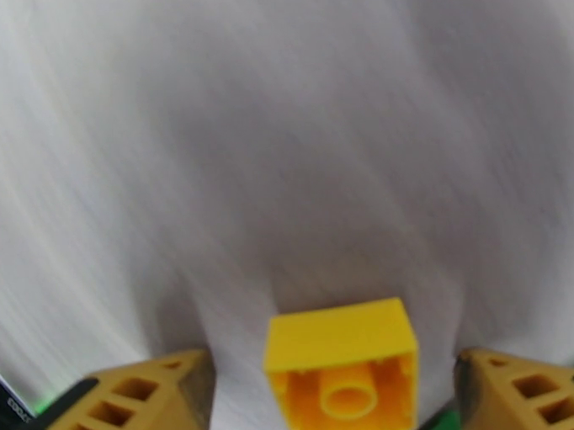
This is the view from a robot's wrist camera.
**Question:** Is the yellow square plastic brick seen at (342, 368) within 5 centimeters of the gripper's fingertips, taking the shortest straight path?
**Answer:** yep

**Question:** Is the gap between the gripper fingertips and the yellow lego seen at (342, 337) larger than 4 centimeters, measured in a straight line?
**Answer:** nope

